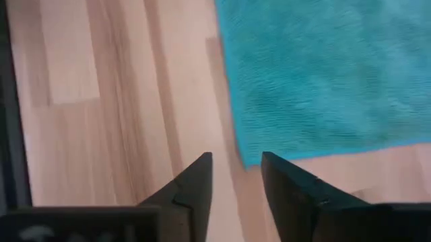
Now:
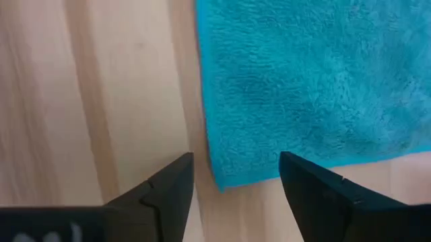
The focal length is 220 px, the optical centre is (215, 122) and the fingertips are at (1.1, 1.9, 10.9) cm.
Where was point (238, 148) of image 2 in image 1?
[257, 140]
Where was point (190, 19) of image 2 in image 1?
[221, 62]
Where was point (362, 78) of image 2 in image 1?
[342, 91]
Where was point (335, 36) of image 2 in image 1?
[317, 63]
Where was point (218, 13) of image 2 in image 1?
[238, 58]
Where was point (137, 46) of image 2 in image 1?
[192, 80]
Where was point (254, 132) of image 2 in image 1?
[267, 130]
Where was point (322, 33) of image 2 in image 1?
[307, 62]
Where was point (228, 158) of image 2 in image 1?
[249, 147]
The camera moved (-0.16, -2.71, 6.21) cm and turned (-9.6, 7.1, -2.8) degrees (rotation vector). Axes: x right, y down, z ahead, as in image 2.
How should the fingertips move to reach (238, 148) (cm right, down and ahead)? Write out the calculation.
In image 1: (257, 140)
Lens distortion: small
Without the rotation = (257, 140) rotated by (9.6, -7.1, 2.8) degrees = (229, 104)
Shift in y = 104 - 148 = -44 px
Pixels from centre = 104 - 122 = -18 px
Depth = (focal length * move down - pixels from centre * move ahead) / shift = (220 * (-2.71) - (-18) * 6.21) / (-44) = (-596.2 - (-111.78)) / (-44) = -484.42 / (-44) = 11.0 cm
Right of the camera = (x - centre x) * depth / focal length = (238 - 215) * 11.0 / 220 = 1.1 cm
Down from the camera = (y - centre y) * depth / focal length = (148 - 122) * 11.0 / 220 = 1.3 cm
From the fingertips = (right, down, depth) - fingertips = (1.1, 1.3, 11.0) - (1.1, 1.9, 10.9) = (0.0, -0.6, 0.1) cm
Would closing now pinch that exact spot? yes
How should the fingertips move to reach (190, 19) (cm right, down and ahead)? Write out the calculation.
In image 1: (221, 62)
Lens distortion: small
Without the rotation = (221, 62) rotated by (9.6, -7.1, 2.8) degrees = (197, 19)
Shift in x = 197 - 190 = 7 px, too small to triangulate
Depth by eye: about 10.3 cm
Right of the camera = (x - centre x) * depth / focal length = (190 - 215) * 10.3 / 220 = -1.2 cm
Down from the camera = (y - centre y) * depth / focal length = (19 - 122) * 10.3 / 220 = -4.8 cm
From the fingertips = (right, down, depth) - fingertips = (-1.2, -4.8, 10.3) - (1.1, 1.9, 10.9) = (-2.3, -6.7, -0.6) cm
Would closing now pinch that exact spot? no
